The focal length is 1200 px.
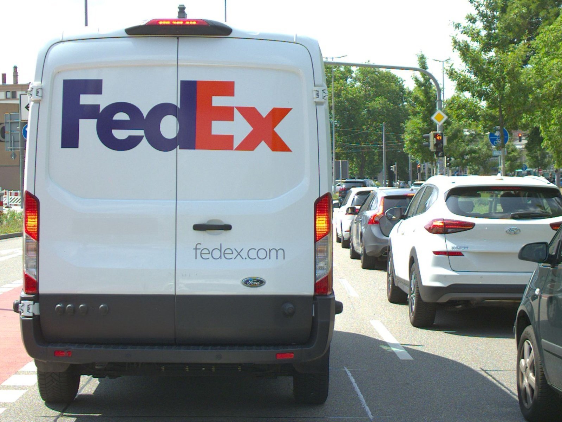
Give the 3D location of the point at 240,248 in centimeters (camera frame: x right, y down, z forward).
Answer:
(-25, 23, 728)

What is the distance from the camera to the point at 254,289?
23.8ft

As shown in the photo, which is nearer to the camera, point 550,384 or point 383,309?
point 550,384

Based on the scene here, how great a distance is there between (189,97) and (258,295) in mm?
1271

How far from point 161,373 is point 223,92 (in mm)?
2117

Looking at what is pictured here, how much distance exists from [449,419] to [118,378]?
226 centimetres

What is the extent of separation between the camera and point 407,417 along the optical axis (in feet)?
26.5

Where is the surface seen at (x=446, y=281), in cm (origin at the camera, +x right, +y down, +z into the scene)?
(170, 72, 1238)

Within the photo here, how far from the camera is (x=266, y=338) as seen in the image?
23.9ft

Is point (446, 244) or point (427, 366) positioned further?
point (446, 244)

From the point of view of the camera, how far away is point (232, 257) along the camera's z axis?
727 cm

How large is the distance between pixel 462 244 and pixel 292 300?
212 inches

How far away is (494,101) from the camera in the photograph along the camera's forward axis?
1086 inches

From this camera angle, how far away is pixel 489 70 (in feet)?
86.4

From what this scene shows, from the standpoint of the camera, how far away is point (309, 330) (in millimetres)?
7273

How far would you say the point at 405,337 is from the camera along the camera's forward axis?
40.3ft

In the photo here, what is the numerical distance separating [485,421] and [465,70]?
778 inches

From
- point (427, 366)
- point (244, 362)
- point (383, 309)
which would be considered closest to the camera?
point (244, 362)

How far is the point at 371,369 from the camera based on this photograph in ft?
33.3

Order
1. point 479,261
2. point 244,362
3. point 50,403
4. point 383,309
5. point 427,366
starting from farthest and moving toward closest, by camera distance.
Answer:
point 383,309, point 479,261, point 427,366, point 50,403, point 244,362

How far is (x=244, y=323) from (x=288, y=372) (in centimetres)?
109

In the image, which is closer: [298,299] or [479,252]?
[298,299]

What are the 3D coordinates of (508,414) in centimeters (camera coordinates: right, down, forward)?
(155, 137, 821)
